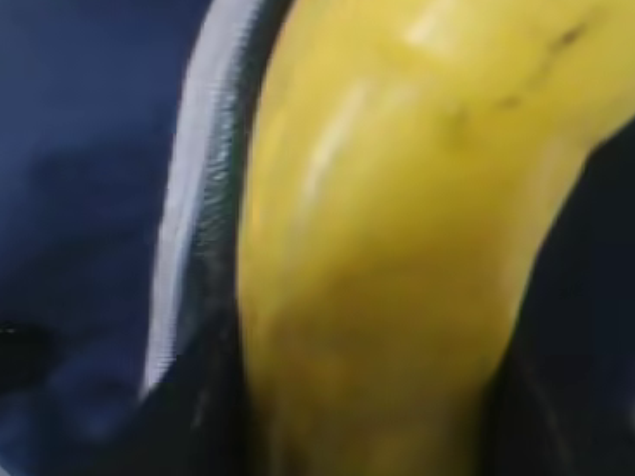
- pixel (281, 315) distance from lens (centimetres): 9.0
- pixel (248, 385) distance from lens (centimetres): 9.9
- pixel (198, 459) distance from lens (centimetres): 8.2
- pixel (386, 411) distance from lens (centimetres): 9.0
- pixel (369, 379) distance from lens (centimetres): 8.9
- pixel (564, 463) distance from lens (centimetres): 7.9
